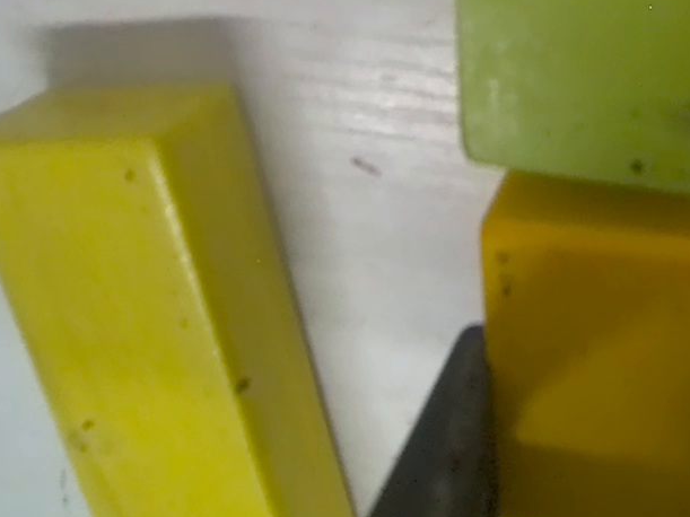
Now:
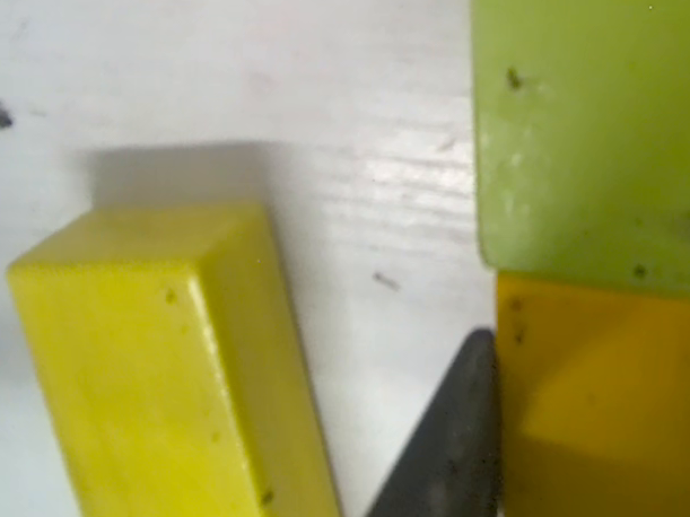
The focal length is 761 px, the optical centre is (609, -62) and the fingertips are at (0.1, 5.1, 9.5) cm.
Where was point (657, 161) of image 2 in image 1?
[658, 48]
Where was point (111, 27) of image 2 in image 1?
out of view
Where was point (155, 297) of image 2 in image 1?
[113, 175]
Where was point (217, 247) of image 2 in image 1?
[179, 125]
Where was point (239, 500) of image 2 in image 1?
[212, 388]
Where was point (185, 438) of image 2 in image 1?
[152, 324]
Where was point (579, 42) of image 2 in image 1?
out of view
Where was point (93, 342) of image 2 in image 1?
[50, 225]
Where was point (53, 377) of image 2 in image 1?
[9, 261]
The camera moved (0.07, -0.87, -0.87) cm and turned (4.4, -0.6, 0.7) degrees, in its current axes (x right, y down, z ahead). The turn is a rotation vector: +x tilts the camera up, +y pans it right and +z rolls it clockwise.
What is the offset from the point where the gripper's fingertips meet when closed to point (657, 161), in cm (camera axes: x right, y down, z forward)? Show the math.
In image 1: (658, 48)
Lens distortion: small, but non-square pixels can throw off triangulation
Depth by eye ≈ 7.7 cm
Right of the camera = (x - centre x) * depth / focal length = (657 - 609) * 7.7 / 761 = 0.5 cm
Down from the camera = (y - centre y) * depth / focal length = (161 - (-62)) * 7.7 / 761 = 2.3 cm
From the fingertips = (right, down, depth) - fingertips = (0.5, 2.3, 7.7) - (0.1, 5.1, 9.5) = (0.4, -2.8, -1.8) cm
Would the fingertips close on that exact spot? no
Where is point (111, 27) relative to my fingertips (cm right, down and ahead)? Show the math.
In image 1: out of view, so can't triangulate
Depth by eye ≈ 10.1 cm
Right of the camera = (x - centre x) * depth / focal length = (111 - 609) * 10.1 / 761 = -6.6 cm
Down from the camera = (y - centre y) * depth / focal length = (27 - (-62)) * 10.1 / 761 = 1.2 cm
From the fingertips = (right, down, depth) - fingertips = (-6.6, 1.2, 10.1) - (0.1, 5.1, 9.5) = (-6.7, -3.9, 0.6) cm
Would the fingertips close on that exact spot? no
